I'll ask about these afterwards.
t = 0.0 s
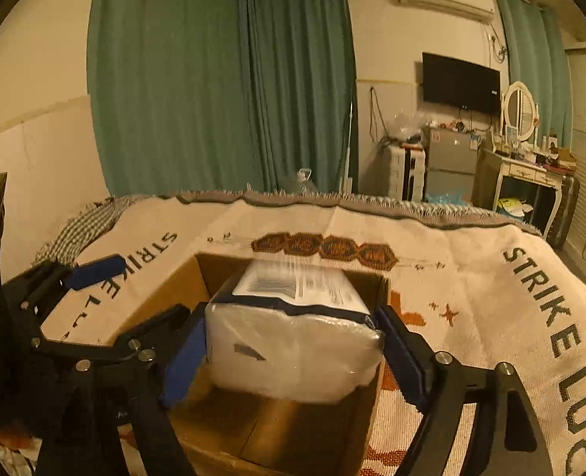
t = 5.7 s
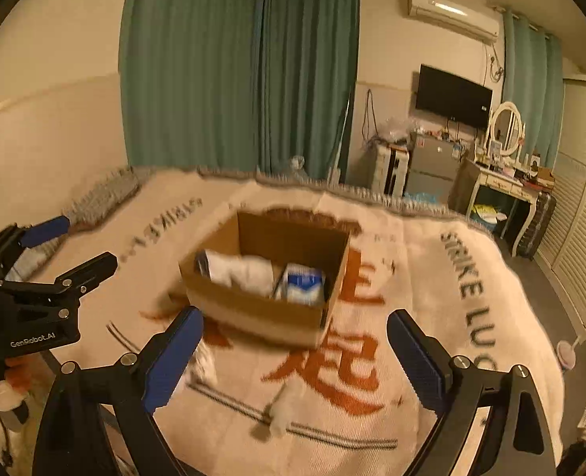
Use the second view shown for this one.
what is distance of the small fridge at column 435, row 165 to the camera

That's 161.9 centimetres.

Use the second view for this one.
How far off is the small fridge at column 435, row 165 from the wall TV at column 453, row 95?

Somewhere around 71.4 centimetres.

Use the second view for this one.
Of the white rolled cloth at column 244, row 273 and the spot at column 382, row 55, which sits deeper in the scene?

The spot at column 382, row 55 is the farther one.

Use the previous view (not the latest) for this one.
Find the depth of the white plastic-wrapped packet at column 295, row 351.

Depth: 10.5 centimetres.

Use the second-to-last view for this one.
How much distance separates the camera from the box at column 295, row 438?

It's roughly 16.8 centimetres from the lens.

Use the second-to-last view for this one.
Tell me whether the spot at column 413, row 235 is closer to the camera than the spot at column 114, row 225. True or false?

true

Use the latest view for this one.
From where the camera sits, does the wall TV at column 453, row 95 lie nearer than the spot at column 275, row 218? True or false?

false

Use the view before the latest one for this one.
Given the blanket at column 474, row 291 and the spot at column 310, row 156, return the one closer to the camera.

The blanket at column 474, row 291 is nearer.

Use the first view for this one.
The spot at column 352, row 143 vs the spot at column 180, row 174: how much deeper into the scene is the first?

63.7 centimetres farther.

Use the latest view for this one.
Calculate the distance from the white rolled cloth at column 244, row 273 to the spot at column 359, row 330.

About 20.3 centimetres.

